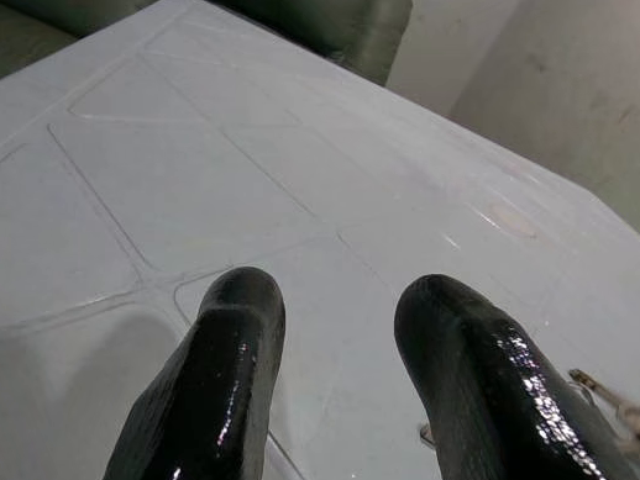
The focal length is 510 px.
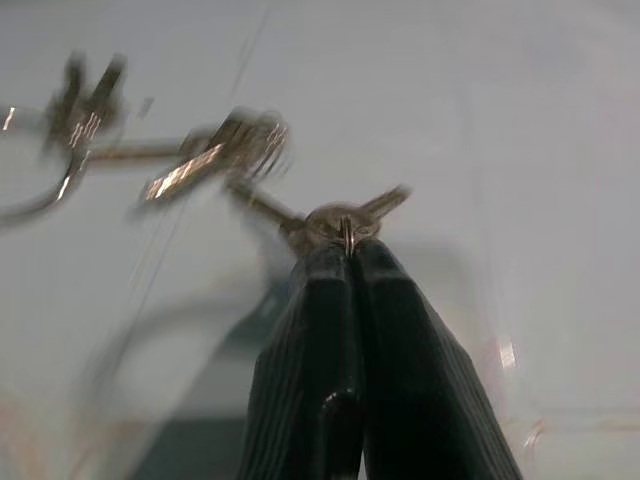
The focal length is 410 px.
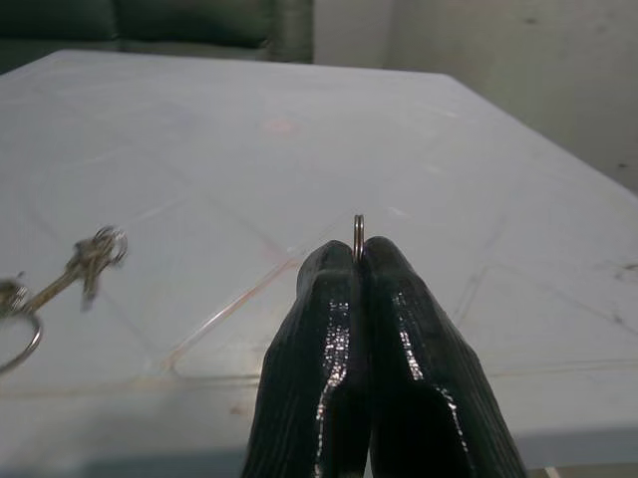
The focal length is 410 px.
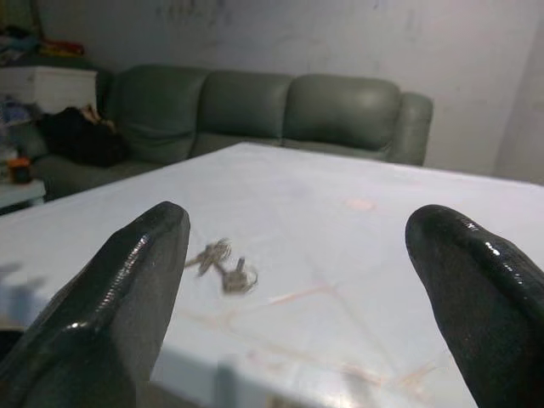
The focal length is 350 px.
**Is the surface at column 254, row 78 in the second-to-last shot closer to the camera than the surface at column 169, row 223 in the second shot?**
no

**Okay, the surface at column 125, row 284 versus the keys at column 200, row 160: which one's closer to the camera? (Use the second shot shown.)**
the surface at column 125, row 284

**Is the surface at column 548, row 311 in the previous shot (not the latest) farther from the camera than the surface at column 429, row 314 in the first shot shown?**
yes

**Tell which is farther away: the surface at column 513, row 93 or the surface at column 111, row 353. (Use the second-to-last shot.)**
the surface at column 513, row 93

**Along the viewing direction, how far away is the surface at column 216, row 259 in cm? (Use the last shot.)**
34.5 cm

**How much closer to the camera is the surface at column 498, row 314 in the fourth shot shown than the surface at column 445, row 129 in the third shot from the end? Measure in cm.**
11.6 cm

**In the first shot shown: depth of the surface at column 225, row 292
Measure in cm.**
9.0 cm

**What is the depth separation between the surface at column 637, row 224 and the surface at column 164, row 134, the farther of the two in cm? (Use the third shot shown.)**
7.0 cm

